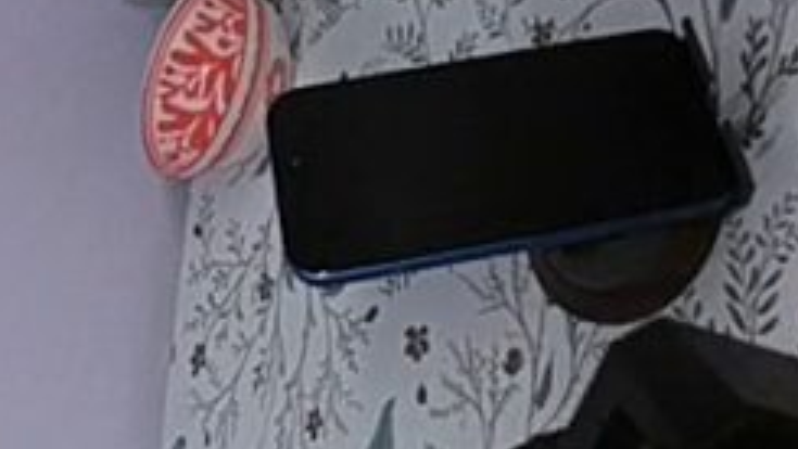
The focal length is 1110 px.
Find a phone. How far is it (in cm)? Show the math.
Pixel: (574, 144)
Edge pixels: (278, 194), (718, 119)
Apparent size = √((718 − 278)² + (194 − 119)²) = 446 px
Real size ≈ 14.6 cm
Distance = focal length × real size ÷ apparent size = 1110 × 14.6 ÷ 446 = 36.3 cm
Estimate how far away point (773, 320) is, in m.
0.35
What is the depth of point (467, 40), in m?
0.50
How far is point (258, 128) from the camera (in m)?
0.56
